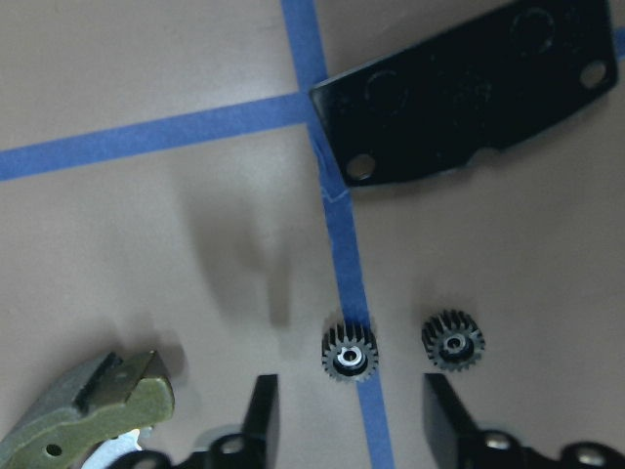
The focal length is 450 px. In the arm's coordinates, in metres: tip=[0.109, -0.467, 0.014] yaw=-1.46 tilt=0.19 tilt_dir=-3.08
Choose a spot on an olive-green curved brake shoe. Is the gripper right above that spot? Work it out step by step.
Olive-green curved brake shoe: at (88, 421)
Spot straight below the gripper: (347, 372)
Offset right in the image ~ -0.097 m
Offset up in the image ~ -0.010 m
Image right, in the arm's axes = (cos(yaw), sin(yaw)) = (cos(-1.46), sin(-1.46)) = (0.111, -0.994)
Image up, in the arm's axes = (-sin(yaw), cos(yaw)) = (0.994, 0.111)
Move = offset right * image right + offset up * image up = -0.097 * (0.111, -0.994) + (-0.010) * (0.994, 0.111) = (-0.021, 0.095) m
New position = tip + move = (0.109, -0.467) + (-0.021, 0.095) = (0.088, -0.372) m
Length of the move = sqrt((-0.021)**2 + 0.095**2) = 0.097 m
Lined up (within 0.02 m)? 0.097 >= 0.02, so no
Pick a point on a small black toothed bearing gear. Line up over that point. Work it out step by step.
Small black toothed bearing gear: at (351, 352)
Spot straight below the gripper: (347, 372)
Offset right in the image ~ 0.002 m
Offset up in the image ~ 0.008 m
Image right, in the arm's axes = (cos(yaw), sin(yaw)) = (cos(-1.46), sin(-1.46)) = (0.111, -0.994)
Image up, in the arm's axes = (-sin(yaw), cos(yaw)) = (0.994, 0.111)
Move = offset right * image right + offset up * image up = 0.002 * (0.111, -0.994) + 0.008 * (0.994, 0.111) = (0.008, -0.001) m
New position = tip + move = (0.109, -0.467) + (0.008, -0.001) = (0.117, -0.468) m
Length of the move = sqrt(0.008**2 + (-0.001)**2) = 0.008 m
Lined up before moving (within 0.02 m)? 0.008 < 0.02, so yes
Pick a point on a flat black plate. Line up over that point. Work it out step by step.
Flat black plate: at (469, 93)
Spot straight below the gripper: (347, 372)
Offset right in the image ~ 0.037 m
Offset up in the image ~ 0.103 m
Image right, in the arm's axes = (cos(yaw), sin(yaw)) = (cos(-1.46), sin(-1.46)) = (0.111, -0.994)
Image up, in the arm's axes = (-sin(yaw), cos(yaw)) = (0.994, 0.111)
Move = offset right * image right + offset up * image up = 0.037 * (0.111, -0.994) + 0.103 * (0.994, 0.111) = (0.106, -0.025) m
New position = tip + move = (0.109, -0.467) + (0.106, -0.025) = (0.215, -0.492) m
Length of the move = sqrt(0.106**2 + (-0.025)**2) = 0.109 m
Lined up before moving (within 0.02 m)? 0.109 >= 0.02, so no
